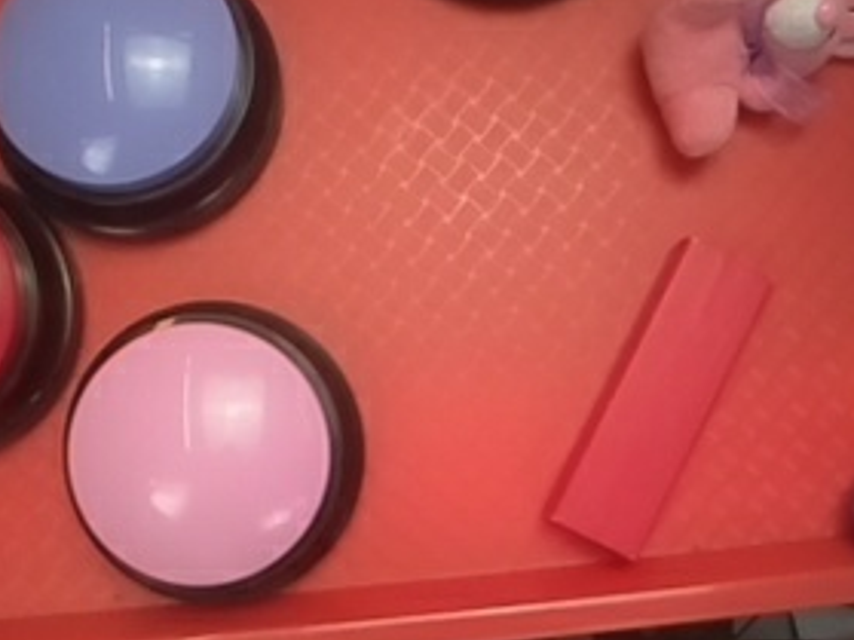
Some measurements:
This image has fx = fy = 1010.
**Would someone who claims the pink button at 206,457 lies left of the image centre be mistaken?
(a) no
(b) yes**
a

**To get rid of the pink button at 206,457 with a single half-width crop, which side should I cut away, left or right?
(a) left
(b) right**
a

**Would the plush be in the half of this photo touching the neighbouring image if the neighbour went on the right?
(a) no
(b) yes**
b

